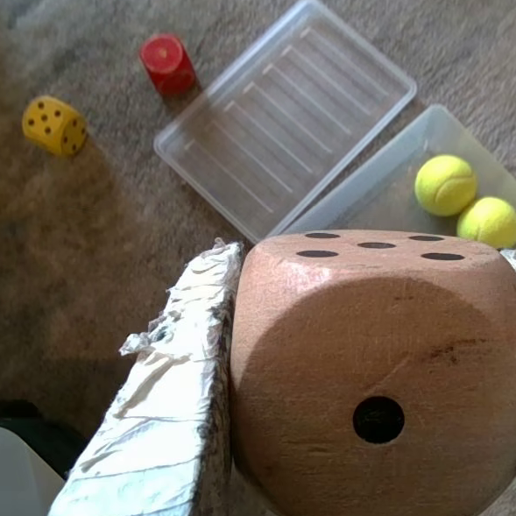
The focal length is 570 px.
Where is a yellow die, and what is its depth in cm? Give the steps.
Location: (53, 124)
Endpoints: (43, 146), (67, 104)
Span in pixels = √((67 - 43)² + (146 - 104)²) = 48 px
Actual span ≈ 5.6 cm
Depth = focal length · actual span / span in pixels = 570 · 5.6 / 48 = 66.5 cm
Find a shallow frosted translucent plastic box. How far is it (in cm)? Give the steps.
Location: (298, 105)
Endpoints: (205, 198), (361, 37)
Span in pixels = √((361 - 205)² + (198 - 37)²) = 224 px
Actual span ≈ 28.2 cm
Depth = focal length · actual span / span in pixels = 570 · 28.2 / 224 = 71.8 cm
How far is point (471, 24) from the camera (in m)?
0.712
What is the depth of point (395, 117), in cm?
68.7
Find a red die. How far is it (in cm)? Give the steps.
Location: (166, 61)
Endpoints: (149, 74), (186, 55)
Span in pixels = √((186 - 149)² + (74 - 55)²) = 42 px
Actual span ≈ 4.9 cm
Depth = focal length · actual span / span in pixels = 570 · 4.9 / 42 = 66.5 cm
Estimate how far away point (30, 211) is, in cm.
68.0
